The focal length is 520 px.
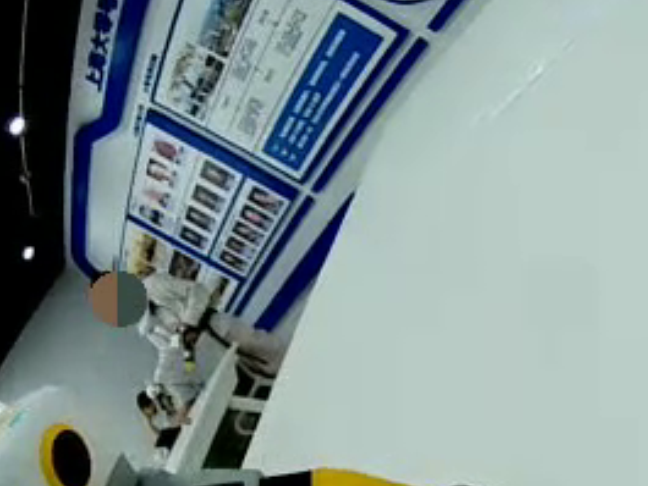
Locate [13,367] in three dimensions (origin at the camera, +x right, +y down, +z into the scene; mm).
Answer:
(-2688, 947, 3775)

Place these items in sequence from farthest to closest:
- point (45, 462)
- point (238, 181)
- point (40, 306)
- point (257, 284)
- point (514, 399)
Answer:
point (40, 306)
point (257, 284)
point (238, 181)
point (514, 399)
point (45, 462)

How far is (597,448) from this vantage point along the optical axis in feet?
0.470

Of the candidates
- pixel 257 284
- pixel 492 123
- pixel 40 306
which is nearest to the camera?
pixel 492 123

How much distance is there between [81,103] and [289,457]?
3171 millimetres

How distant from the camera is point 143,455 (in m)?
3.727

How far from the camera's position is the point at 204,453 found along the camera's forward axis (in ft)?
6.069

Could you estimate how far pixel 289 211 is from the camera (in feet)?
10.500

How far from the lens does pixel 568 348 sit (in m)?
0.189

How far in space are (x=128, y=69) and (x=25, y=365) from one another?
8.758 feet

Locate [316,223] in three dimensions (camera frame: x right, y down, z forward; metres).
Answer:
(-0.046, -0.122, 3.210)

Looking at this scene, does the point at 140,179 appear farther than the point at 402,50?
Yes

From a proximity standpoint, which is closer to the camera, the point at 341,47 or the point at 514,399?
the point at 514,399

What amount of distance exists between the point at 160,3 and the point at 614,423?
2757 millimetres

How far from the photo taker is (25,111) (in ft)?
9.778

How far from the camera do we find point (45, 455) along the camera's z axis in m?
0.149

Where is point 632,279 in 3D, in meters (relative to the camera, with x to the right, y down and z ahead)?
(0.118, 0.011, 0.174)

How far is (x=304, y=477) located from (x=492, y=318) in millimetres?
134

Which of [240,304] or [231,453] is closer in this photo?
[231,453]

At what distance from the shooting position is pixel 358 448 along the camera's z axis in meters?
0.335

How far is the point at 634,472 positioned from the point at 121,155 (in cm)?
350.4

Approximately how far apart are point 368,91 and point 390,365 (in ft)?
7.402

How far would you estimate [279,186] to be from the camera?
10.101 feet
